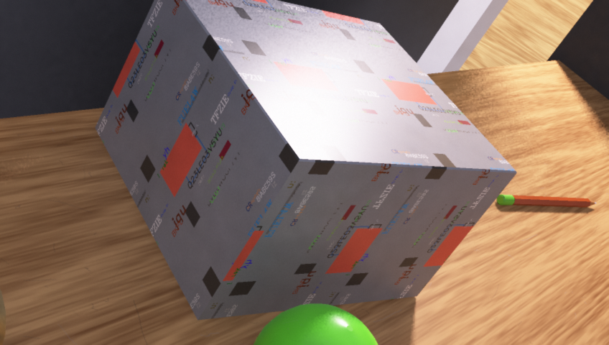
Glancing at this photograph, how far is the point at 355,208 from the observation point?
14.92 inches

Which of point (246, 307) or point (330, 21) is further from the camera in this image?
point (330, 21)

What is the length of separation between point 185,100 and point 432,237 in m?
0.148

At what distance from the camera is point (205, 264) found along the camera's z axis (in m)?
0.375

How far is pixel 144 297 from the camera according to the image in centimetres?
37.3

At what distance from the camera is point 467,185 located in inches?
16.43

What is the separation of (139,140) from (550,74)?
697 mm

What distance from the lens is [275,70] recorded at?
383mm

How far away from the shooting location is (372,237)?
15.98 inches

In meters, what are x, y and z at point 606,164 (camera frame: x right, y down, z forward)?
(0.303, -0.008, 0.840)

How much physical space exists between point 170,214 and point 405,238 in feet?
0.389

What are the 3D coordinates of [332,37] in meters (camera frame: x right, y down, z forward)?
(0.015, -0.073, 0.451)

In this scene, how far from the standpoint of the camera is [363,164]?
357mm

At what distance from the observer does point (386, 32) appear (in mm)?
501

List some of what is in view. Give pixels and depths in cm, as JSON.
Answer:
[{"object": "pencil", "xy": [543, 201], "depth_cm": 66.9}]

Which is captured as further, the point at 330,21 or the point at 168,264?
the point at 330,21

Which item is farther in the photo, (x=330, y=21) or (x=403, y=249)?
(x=330, y=21)

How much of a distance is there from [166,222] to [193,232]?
2.3cm
